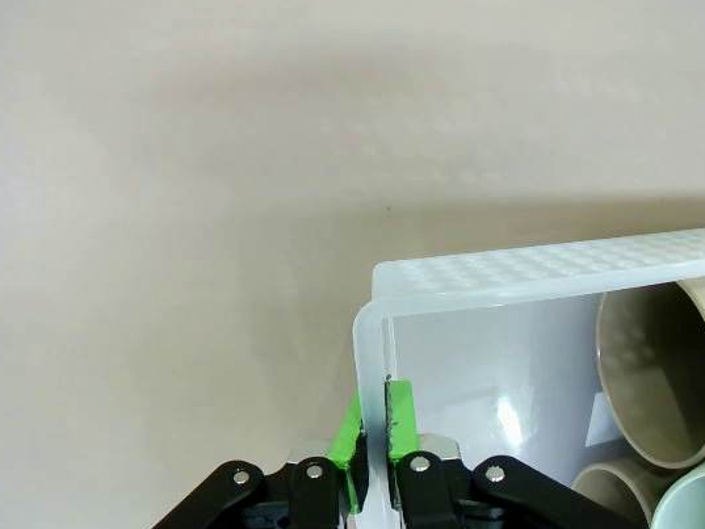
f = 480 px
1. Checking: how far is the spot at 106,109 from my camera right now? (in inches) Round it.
8 in
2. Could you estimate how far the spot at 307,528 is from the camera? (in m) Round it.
0.08 m
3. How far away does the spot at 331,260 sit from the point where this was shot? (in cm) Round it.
22 cm
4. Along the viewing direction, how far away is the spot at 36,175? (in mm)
211 mm
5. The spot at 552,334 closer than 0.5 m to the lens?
yes
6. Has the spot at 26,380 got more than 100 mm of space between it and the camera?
yes
